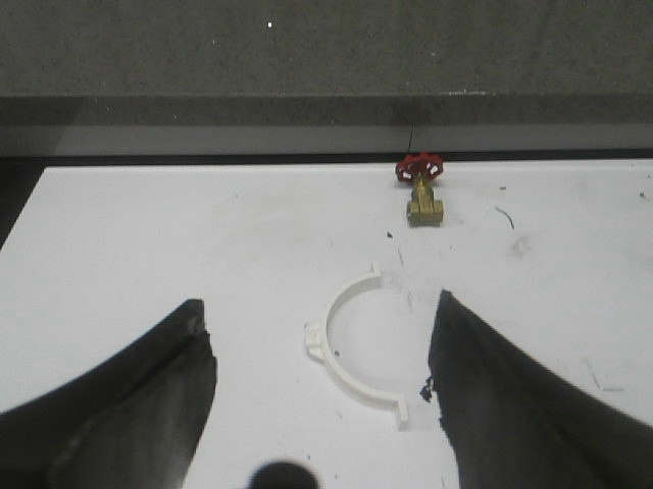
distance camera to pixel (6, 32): 60 cm
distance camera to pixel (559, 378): 9 cm
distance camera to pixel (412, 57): 56 cm
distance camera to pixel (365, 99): 52 cm
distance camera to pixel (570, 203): 53 cm
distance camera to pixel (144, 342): 10 cm
